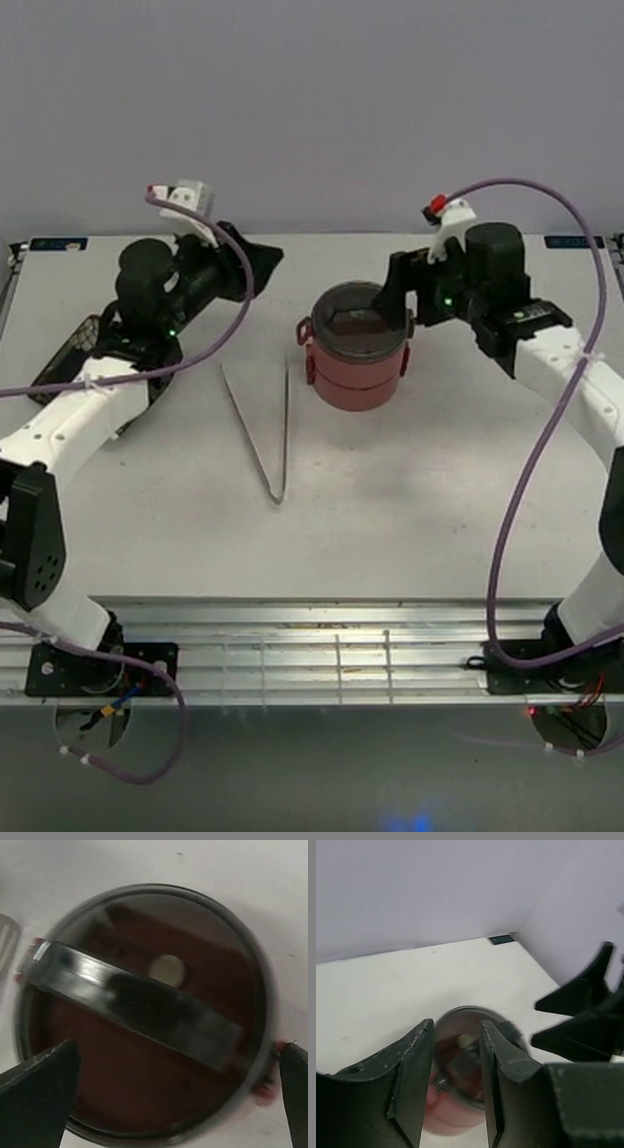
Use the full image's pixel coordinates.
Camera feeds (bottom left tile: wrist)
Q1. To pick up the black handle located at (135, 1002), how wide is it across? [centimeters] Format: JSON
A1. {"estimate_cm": 2.3}

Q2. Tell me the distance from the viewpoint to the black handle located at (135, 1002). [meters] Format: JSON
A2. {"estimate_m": 0.176}

